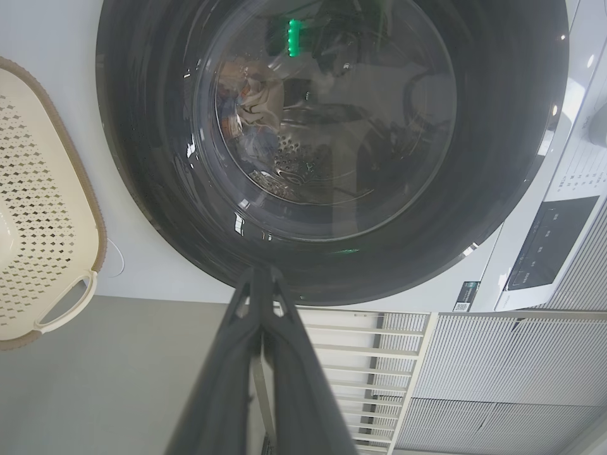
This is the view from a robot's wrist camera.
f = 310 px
1. What's the z-distance of point <13, 100> from the camera in inches? Reply in plain English.
That's 12.3 inches.
2. camera to point <537, 56> distance pls
In inches, please. Reply in plain English.
Looks like 10.5 inches.
3. Is point <120, 32> at less than 20 inches from the camera?
Yes
